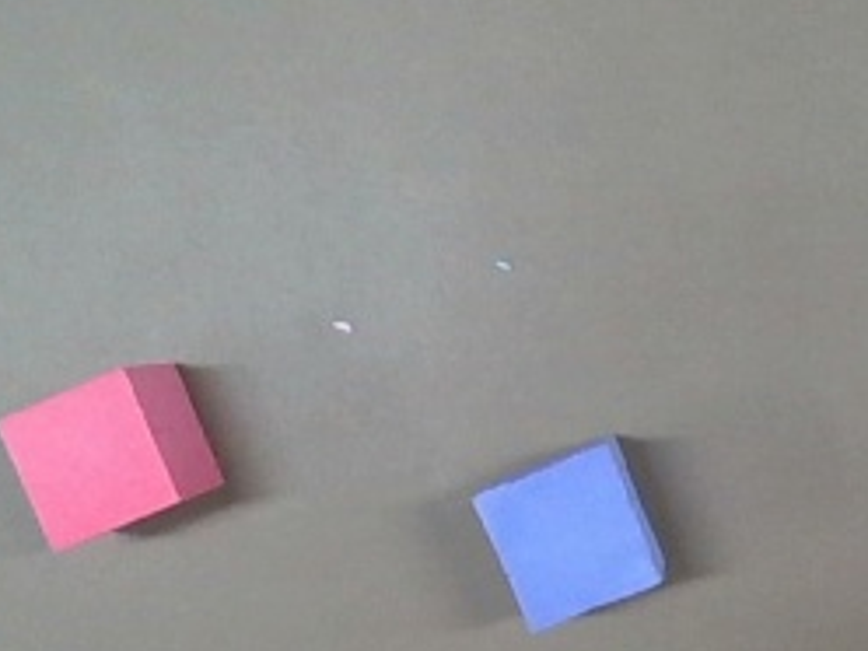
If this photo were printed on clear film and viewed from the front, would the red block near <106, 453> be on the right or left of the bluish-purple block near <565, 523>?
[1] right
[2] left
2
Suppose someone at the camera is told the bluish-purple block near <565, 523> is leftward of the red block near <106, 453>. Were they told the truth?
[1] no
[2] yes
1
